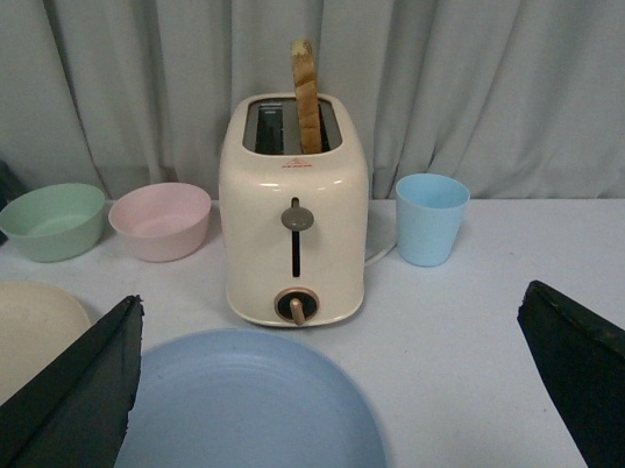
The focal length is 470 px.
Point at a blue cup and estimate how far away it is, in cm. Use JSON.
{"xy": [439, 211], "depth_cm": 45.5}
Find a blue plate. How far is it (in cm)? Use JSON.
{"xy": [234, 397], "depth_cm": 36.3}
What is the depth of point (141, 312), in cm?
10.4
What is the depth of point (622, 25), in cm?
47.5
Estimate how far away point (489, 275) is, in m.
0.493
